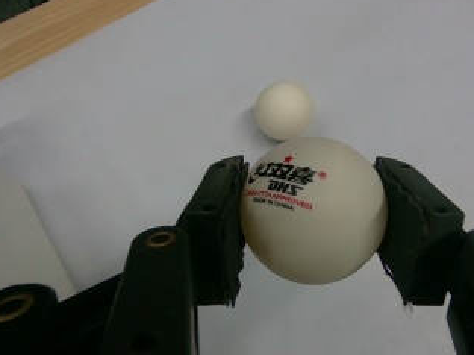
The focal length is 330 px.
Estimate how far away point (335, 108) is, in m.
0.252
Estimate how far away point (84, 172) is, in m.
0.231
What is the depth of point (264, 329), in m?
0.189
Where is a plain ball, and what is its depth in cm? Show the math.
Pixel: (283, 109)
Edge pixels: (253, 111), (312, 111)
Size in pixels = 312 - 253 = 59 px
Real size ~ 3.9 cm
Distance = focal length * real size / size in pixels = 330 * 3.9 / 59 = 21.8 cm
